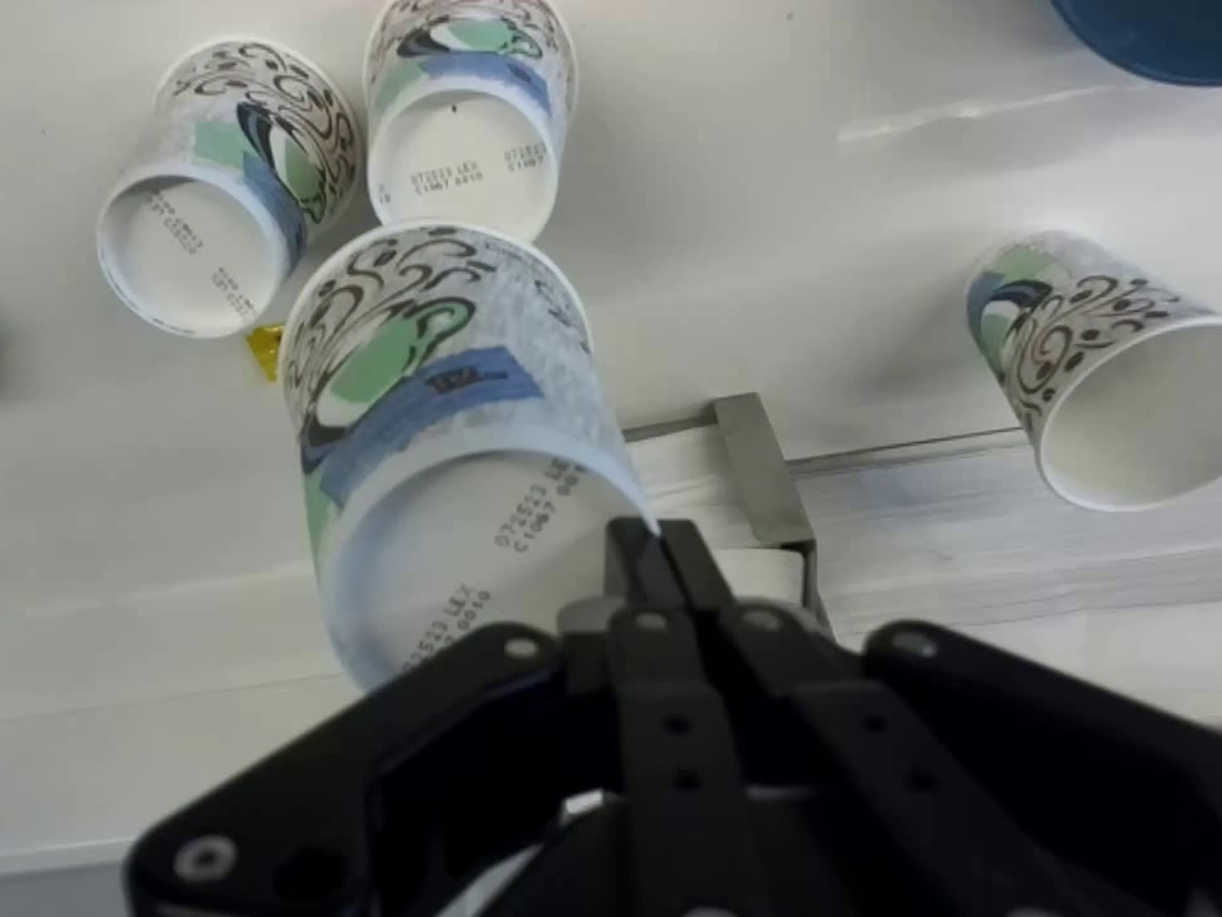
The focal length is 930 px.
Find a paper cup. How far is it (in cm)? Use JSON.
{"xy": [1142, 380], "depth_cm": 38.0}
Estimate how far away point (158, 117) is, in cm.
33.8
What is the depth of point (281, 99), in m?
0.352
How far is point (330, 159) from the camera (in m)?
0.370
